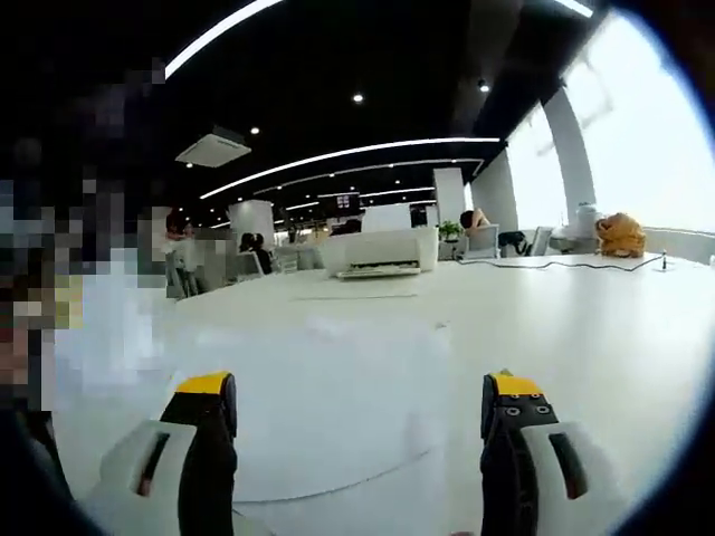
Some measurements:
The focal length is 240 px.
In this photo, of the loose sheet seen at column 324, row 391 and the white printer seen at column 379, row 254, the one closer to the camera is the loose sheet.
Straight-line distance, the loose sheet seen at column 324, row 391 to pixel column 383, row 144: 433.5 centimetres.
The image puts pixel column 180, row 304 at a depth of 56.4 centimetres.
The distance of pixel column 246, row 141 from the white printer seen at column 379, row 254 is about 356.8 centimetres.
